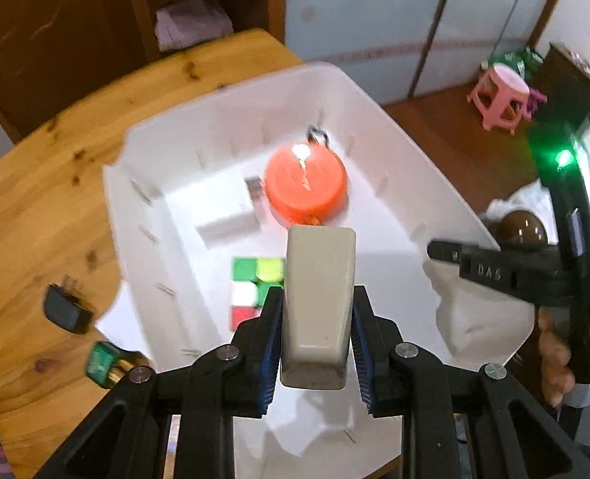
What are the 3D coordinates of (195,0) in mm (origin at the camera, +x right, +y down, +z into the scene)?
(-431, -959, 859)

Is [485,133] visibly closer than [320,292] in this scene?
No

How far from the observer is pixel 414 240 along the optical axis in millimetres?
272

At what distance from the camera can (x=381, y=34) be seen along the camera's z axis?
888 mm

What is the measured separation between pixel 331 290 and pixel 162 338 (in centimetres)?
13.3

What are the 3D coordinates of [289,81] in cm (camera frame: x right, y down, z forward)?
(-0.8, -15.4, 26.0)

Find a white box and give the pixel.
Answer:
(228,216)

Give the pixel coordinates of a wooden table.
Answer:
(41, 207)

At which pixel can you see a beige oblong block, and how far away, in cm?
(319, 303), 10.0 cm

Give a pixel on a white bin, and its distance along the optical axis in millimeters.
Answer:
[146,207], 279 millimeters

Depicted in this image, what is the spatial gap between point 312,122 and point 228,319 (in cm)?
22.8

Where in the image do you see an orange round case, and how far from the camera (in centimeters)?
(306,183), 25.4 centimeters

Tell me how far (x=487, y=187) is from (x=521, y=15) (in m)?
1.281

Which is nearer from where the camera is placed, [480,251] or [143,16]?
[480,251]

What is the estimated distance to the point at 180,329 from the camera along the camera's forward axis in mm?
215

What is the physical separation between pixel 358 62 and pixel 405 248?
0.999 meters

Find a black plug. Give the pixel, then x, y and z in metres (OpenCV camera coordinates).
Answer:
(67, 307), at (-0.222, 0.070, 0.218)

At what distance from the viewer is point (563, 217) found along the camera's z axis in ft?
0.340

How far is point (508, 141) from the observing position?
4.175 ft

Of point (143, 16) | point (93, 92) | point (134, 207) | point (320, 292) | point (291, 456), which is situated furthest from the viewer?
point (93, 92)

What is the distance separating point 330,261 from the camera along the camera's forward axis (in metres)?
0.107

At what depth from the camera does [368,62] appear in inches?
39.07

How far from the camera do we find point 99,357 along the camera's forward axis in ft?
0.621
